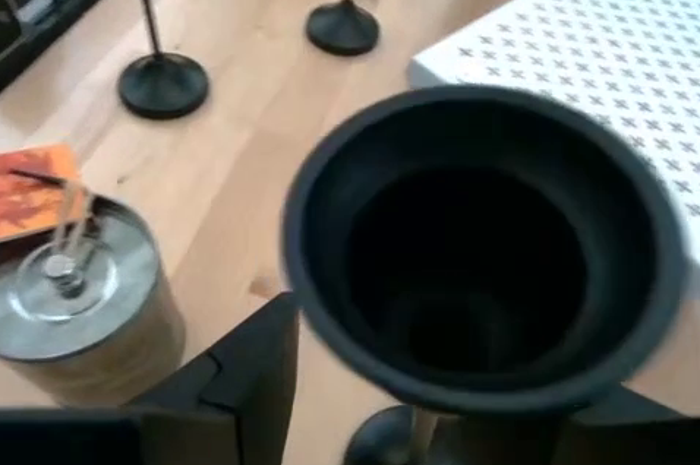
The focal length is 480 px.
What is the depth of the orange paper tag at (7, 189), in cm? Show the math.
Actual span: about 3.4 cm
Edge pixels: (0, 153), (16, 235)
Apparent span = sqrt((16 - 0)^2 + (235 - 153)^2) = 84 px
Distance = focal length * actual span / apparent span = 480 * 3.4 / 84 = 19.4 cm
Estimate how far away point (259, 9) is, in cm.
43.8
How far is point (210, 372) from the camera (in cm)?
6.8
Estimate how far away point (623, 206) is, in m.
0.06
